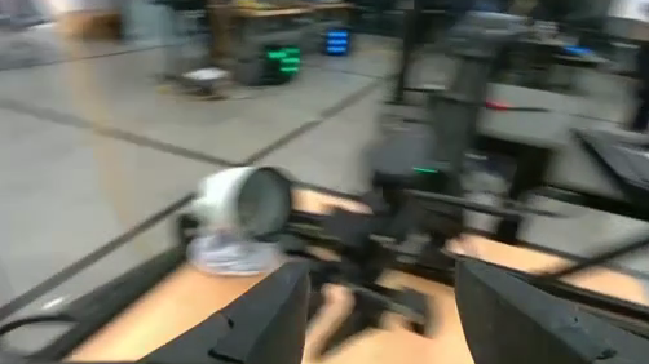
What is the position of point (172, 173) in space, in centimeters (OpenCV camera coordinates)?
(-101.4, -5.4, 285.5)

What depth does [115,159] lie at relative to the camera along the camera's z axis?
2967 millimetres

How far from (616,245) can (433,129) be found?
31.3 centimetres

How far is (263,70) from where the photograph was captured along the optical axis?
4909mm

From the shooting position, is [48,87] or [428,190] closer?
[428,190]

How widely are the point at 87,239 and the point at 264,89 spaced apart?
304.5cm

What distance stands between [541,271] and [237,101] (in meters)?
4.086

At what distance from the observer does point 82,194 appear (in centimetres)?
252.0

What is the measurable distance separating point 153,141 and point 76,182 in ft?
2.461

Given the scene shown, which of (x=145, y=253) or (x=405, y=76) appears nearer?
(x=405, y=76)

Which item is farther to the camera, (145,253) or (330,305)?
(145,253)

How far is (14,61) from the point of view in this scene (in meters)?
4.679

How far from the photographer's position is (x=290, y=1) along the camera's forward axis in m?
5.273

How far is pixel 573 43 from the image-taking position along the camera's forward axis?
3.439 metres

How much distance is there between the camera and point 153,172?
283.4 centimetres

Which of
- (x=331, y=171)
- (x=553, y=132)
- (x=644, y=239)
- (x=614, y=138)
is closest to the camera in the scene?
(x=644, y=239)

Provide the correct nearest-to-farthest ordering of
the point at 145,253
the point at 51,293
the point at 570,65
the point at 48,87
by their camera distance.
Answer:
the point at 51,293
the point at 145,253
the point at 570,65
the point at 48,87

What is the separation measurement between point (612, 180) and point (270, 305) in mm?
1085

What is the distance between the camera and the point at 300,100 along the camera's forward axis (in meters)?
4.555

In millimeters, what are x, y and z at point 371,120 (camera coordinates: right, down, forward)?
(470, -605, 4161)

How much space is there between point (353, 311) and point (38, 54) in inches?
237.00

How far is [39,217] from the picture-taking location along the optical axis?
2.266m

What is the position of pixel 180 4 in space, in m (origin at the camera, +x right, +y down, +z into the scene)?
(-1.445, -1.784, 4.335)
